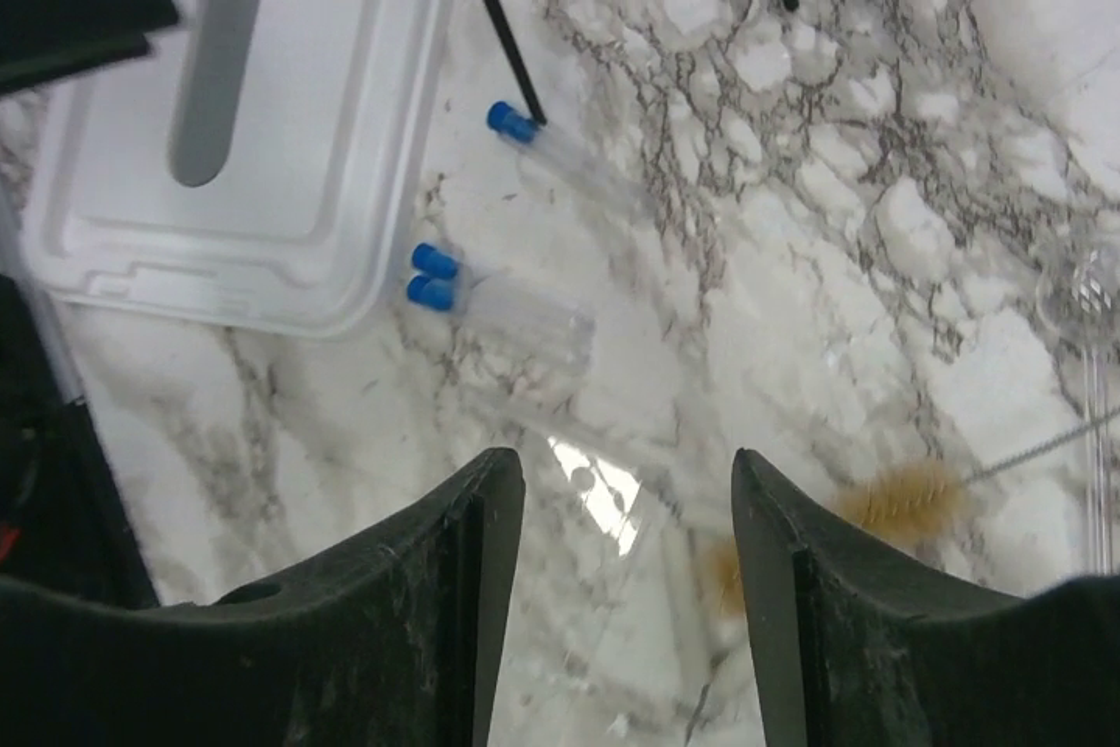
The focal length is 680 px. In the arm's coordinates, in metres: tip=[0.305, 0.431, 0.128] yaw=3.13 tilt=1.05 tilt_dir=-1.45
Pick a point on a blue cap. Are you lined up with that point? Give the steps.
Blue cap: pixel (509, 123)
Where the gripper would land, going straight down: (702, 474)
Gap right in the image ~ -0.077 m
Gap up in the image ~ 0.146 m
Image right, in the arm's axes = (cos(yaw), sin(yaw)) = (cos(3.13), sin(3.13)) = (-1.000, 0.012)
Image up, in the arm's axes = (-sin(yaw), cos(yaw)) = (-0.012, -1.000)
Move = gap right * image right + gap up * image up = -0.077 * (-1.000, 0.012) + 0.146 * (-0.012, -1.000) = (0.075, -0.147) m
Goal = tip + move = (0.305, 0.431) + (0.075, -0.147) = (0.380, 0.284) m
Distance to move = sqrt(0.075**2 + (-0.147)**2) = 0.165 m
Lined up (within 0.02 m)? 0.165 >= 0.02, so no
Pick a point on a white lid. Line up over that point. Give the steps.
White lid: pixel (252, 249)
Where the gripper would land, going straight down: (702, 474)
Gap right in the image ~ -0.201 m
Gap up in the image ~ 0.102 m
Image right, in the arm's axes = (cos(yaw), sin(yaw)) = (cos(3.13), sin(3.13)) = (-1.000, 0.012)
Image up, in the arm's axes = (-sin(yaw), cos(yaw)) = (-0.012, -1.000)
Move = gap right * image right + gap up * image up = -0.201 * (-1.000, 0.012) + 0.102 * (-0.012, -1.000) = (0.200, -0.104) m
Goal = tip + move = (0.305, 0.431) + (0.200, -0.104) = (0.505, 0.327) m
Distance to move = sqrt(0.200**2 + (-0.104)**2) = 0.225 m
Lined up before the move (within 0.02 m)? 0.225 >= 0.02, so no
